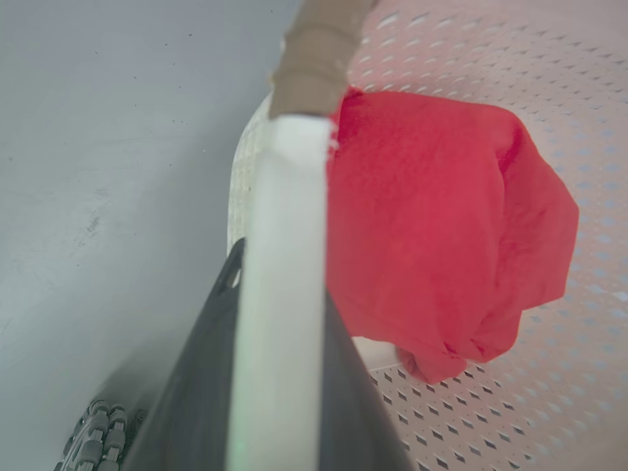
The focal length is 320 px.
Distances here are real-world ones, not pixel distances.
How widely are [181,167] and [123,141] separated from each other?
6.9cm

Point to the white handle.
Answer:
(292, 170)

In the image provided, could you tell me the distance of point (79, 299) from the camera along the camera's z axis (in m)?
0.34

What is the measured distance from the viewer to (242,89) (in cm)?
36.6

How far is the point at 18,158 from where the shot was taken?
0.978 ft

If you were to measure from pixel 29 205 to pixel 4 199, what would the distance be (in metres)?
0.02

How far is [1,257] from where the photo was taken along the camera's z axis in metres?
0.30

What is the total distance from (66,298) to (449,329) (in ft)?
1.26

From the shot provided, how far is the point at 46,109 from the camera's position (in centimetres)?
30.1

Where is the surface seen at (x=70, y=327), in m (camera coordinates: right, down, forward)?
(-0.278, 0.107, 0.338)

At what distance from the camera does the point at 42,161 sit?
1.009ft

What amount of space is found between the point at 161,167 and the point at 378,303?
0.29m

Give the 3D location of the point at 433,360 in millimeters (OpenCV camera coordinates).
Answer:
(77, 82, 219)

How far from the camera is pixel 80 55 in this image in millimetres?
304

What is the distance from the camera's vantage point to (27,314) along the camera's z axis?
322mm

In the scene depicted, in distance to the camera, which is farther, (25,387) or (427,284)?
(25,387)

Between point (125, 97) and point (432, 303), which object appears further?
point (125, 97)
